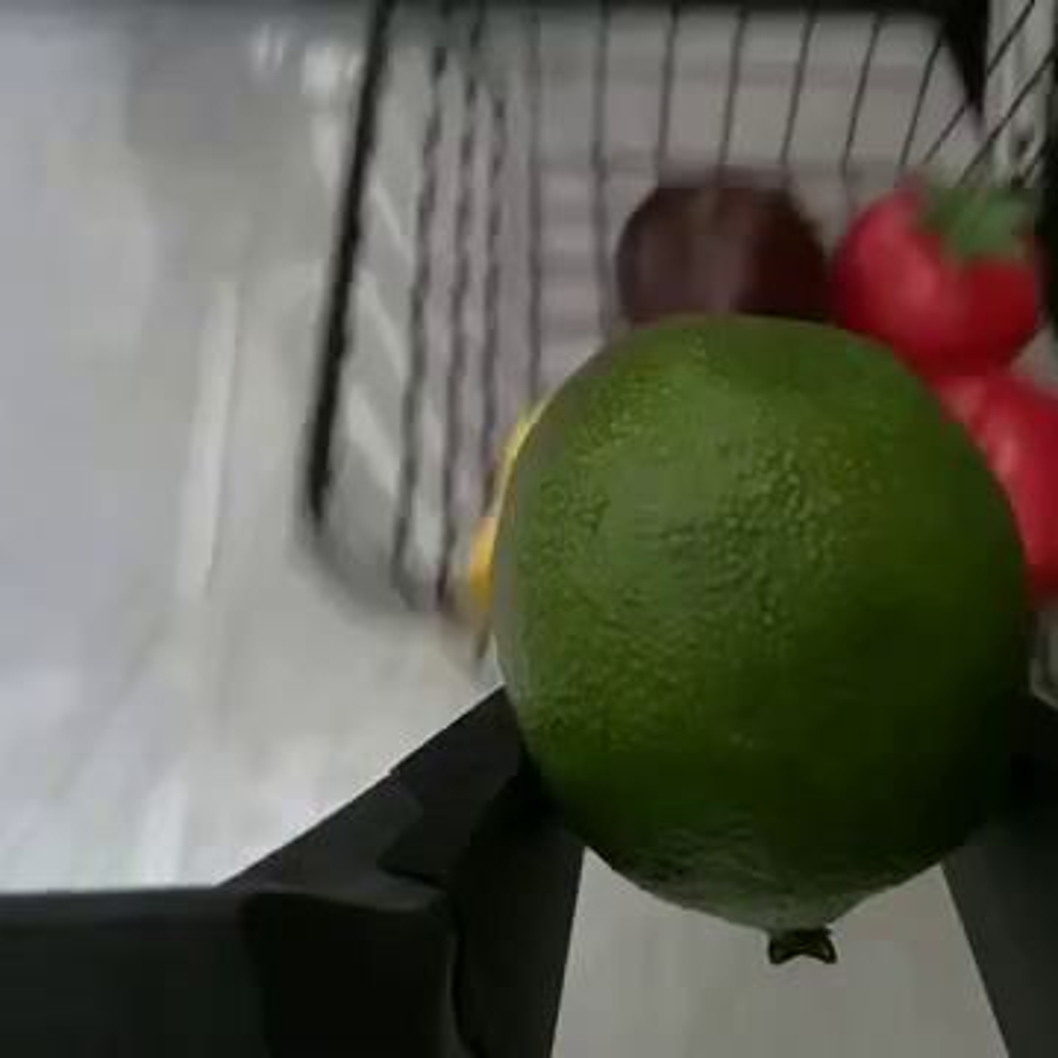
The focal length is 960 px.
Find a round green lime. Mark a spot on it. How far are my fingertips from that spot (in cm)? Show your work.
Where the fingertips would meet: at (756, 704), depth ≈ 11.0 cm
Round green lime: at (765, 615), depth ≈ 6.7 cm
Forward = object depth - fingertip depth = 6.7 - 11.0 = -4.3 cm
Right of the fingertips ≈ -0.3 cm
Down from the fingertips ≈ -1.4 cm
Total distance = sqrt(forward^2 + right^2 + down^2) = sqrt((-4.3)^2 + (-0.3)^2 + (-1.4)^2) = 4.5 cm
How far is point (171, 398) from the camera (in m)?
0.306
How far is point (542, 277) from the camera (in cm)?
34.7
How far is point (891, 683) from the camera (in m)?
0.069
